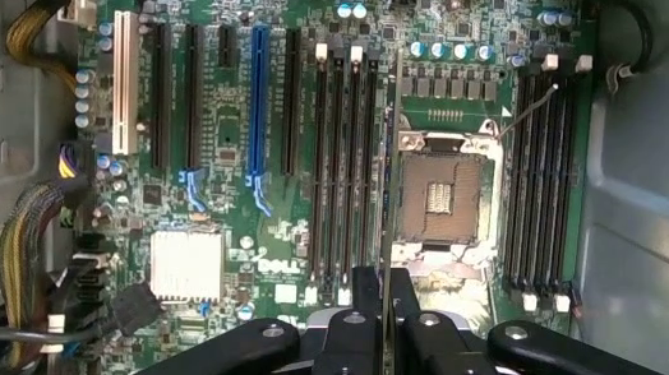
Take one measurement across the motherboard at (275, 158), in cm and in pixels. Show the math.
Real size ~ 30.9 cm
Edges: (93, 168), (585, 142)
Apparent size = sqrt((585 - 93)**2 + (168 - 142)**2) = 493 px
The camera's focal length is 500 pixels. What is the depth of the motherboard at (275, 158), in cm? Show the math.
Distance from the camera = focal length * real size / apparent size = 500 * 30.9 / 493 = 31.3 cm
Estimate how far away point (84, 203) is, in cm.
30.8
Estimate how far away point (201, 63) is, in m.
0.31
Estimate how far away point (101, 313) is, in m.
0.32
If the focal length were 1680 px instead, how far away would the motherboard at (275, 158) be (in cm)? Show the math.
Distance from the camera = focal length * real size / apparent size = 1680 * 30.9 / 493 = 105.3 cm
